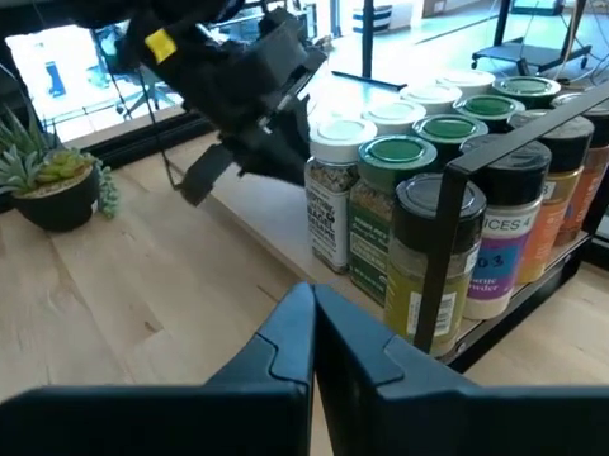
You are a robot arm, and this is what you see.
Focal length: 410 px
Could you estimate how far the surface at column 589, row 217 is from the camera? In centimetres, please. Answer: about 34 cm
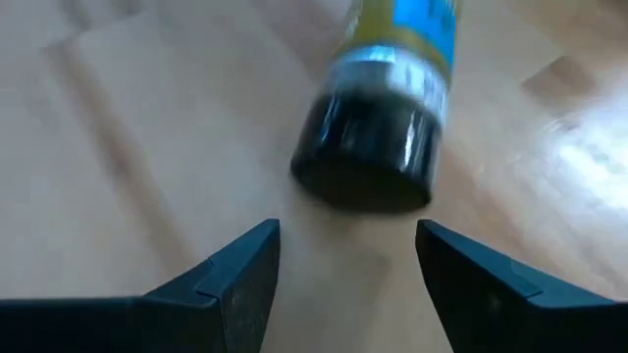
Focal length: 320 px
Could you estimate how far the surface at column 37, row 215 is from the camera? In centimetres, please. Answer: about 10 cm
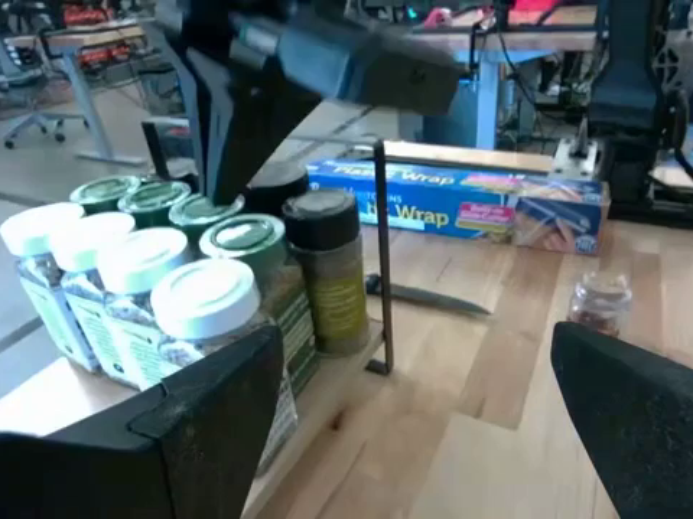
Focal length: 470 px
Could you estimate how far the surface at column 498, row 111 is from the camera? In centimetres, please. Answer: about 206 cm
